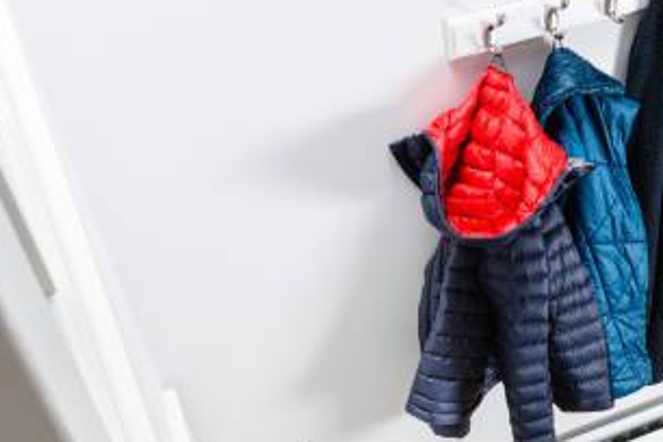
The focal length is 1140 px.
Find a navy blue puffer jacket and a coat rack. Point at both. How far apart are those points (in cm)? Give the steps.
Navy blue puffer jacket: pixel (501, 271), depth ≈ 210.1 cm
Coat rack: pixel (592, 1), depth ≈ 207.0 cm
Offset across the image ≈ 51.6 cm
Depth offset = 210.1 - 207.0 = 3.1 cm
Straight-line distance = √(offset across the image² + depth offset²) = √(51.6² + 3.1²) = 51.7 cm
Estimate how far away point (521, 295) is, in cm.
212.4
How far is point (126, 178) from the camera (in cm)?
197.1
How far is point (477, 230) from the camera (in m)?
2.048
